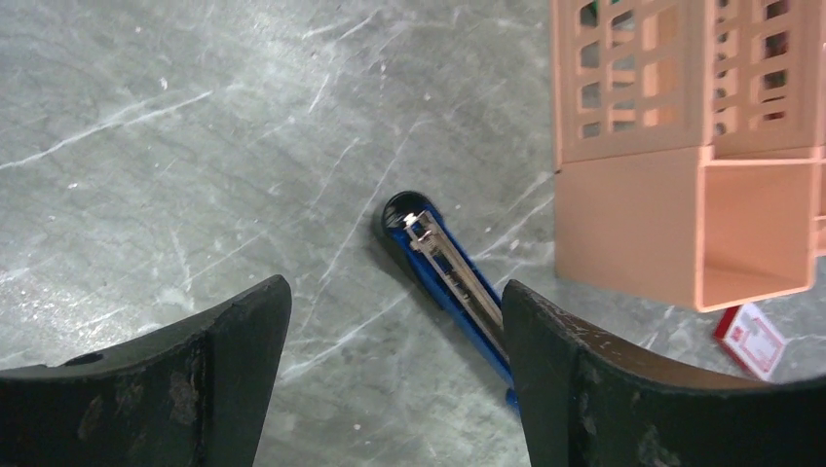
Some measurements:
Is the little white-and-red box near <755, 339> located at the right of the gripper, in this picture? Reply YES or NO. YES
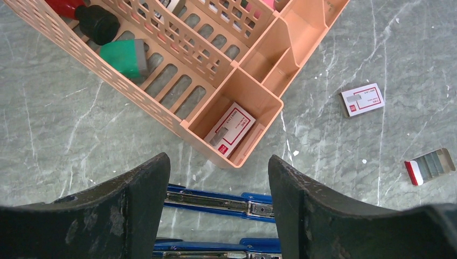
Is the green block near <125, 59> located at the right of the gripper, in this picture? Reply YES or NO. NO
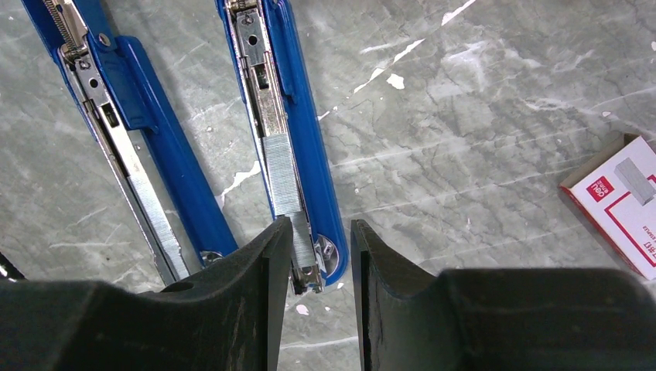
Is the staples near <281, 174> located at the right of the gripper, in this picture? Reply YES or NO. NO
